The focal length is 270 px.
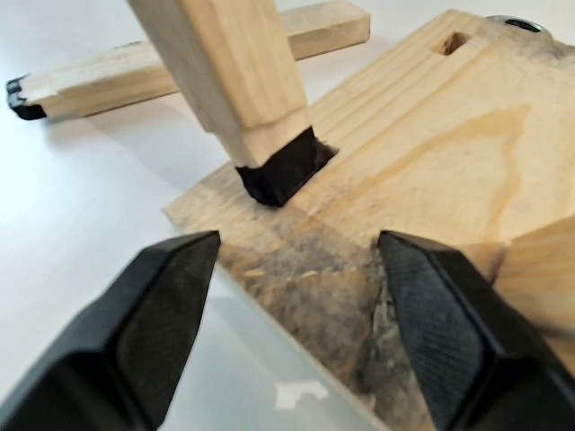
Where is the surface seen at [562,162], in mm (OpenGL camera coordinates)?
(118, 29, -117)

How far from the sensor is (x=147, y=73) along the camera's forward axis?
187 millimetres

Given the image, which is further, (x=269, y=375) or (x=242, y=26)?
(x=269, y=375)

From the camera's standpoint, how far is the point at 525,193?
0.11 metres

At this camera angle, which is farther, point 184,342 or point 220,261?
point 220,261

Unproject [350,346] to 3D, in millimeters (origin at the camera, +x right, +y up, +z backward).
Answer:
(19, -36, -85)

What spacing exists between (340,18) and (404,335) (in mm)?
247

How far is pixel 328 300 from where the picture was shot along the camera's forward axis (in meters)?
0.09

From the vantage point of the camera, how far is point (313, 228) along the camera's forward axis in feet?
0.35

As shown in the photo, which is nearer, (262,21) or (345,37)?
(262,21)

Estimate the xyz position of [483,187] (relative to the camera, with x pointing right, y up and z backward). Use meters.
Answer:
(0.077, 0.017, -0.109)

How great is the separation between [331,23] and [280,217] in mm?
193

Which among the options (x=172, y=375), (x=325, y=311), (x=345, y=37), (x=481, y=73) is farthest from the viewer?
(x=345, y=37)

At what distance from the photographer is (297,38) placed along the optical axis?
8.36 inches

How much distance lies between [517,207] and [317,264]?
80mm

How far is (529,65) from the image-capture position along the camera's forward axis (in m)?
0.15

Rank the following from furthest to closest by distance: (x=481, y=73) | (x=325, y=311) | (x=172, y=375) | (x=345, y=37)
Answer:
1. (x=345, y=37)
2. (x=481, y=73)
3. (x=325, y=311)
4. (x=172, y=375)

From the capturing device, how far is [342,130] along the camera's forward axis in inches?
5.34

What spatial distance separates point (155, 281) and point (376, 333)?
2.60 inches

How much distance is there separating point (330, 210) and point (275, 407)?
0.08 meters

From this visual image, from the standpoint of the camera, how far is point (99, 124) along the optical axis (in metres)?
0.19

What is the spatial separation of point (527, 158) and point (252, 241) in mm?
122

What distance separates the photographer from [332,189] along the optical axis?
0.12m
